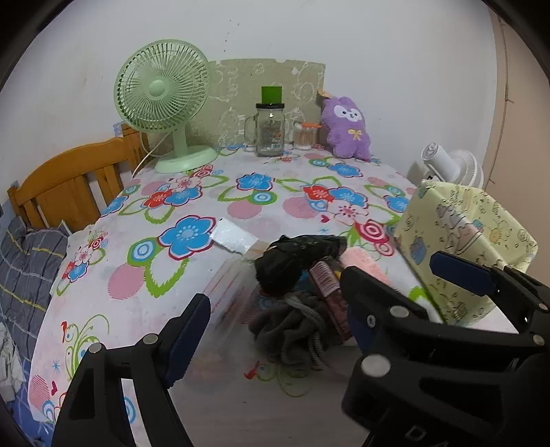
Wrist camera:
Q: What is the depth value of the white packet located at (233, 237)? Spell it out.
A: Twenty-four centimetres.
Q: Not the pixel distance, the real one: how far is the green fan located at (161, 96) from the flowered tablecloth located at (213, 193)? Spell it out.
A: Twenty-three centimetres.
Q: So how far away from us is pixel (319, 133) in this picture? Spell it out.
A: Sixty-one centimetres.
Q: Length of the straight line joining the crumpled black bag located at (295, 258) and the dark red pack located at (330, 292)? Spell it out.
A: Four centimetres.
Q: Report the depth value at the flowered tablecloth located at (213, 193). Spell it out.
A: Thirty-six centimetres.
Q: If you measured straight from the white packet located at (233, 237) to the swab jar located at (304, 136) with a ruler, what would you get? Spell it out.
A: Forty-four centimetres.
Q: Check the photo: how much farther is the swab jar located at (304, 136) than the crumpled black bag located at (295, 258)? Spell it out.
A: Thirty-seven centimetres.
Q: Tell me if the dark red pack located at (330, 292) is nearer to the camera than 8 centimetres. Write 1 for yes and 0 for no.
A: 0
